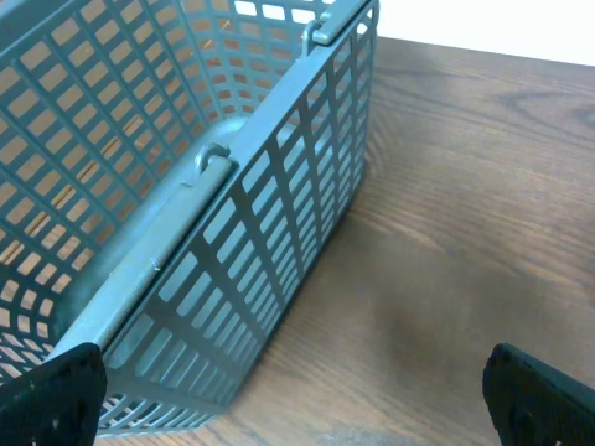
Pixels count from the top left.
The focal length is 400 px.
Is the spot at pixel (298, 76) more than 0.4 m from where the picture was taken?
No

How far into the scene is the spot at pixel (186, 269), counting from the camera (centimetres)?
Approximately 20.0 cm

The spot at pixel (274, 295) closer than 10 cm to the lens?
No

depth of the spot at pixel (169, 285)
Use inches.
Approximately 7.6 in

